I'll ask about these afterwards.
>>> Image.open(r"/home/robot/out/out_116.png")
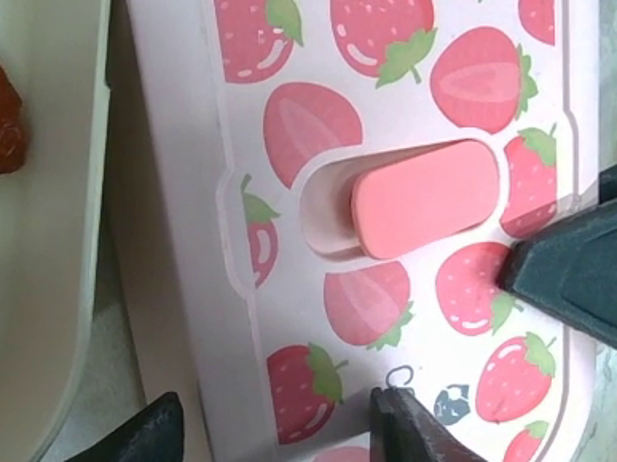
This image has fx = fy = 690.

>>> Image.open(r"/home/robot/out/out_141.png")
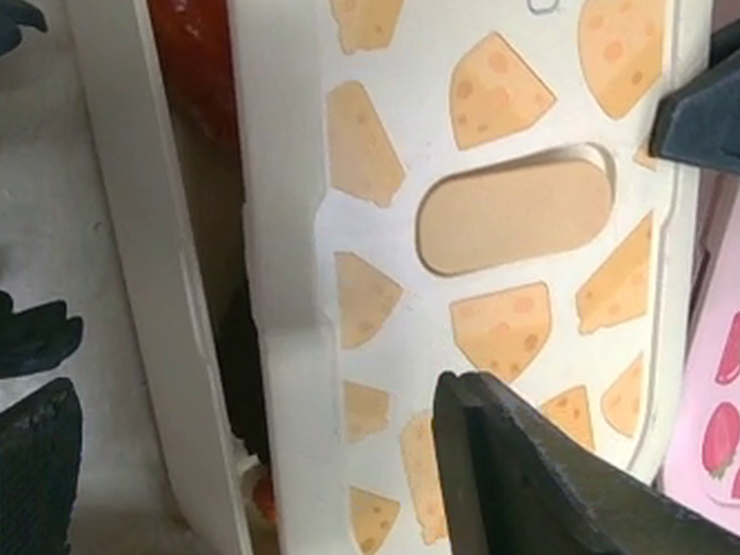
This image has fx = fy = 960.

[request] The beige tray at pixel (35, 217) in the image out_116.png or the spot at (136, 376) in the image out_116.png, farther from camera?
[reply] the spot at (136, 376) in the image out_116.png
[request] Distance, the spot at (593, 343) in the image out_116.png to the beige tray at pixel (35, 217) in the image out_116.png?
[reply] 5.4 inches
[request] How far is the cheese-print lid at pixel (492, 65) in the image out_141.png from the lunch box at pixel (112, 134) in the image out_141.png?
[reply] 3.0 inches
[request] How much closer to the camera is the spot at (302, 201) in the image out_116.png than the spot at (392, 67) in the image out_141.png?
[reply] 1.1 inches
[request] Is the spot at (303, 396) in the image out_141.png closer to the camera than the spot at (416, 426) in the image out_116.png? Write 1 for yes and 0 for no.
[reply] 0
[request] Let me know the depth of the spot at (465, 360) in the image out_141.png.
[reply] 7.5 inches
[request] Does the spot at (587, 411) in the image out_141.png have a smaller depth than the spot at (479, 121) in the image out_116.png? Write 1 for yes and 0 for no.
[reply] 0
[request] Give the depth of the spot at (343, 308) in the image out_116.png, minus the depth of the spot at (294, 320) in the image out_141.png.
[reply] -1.2 inches
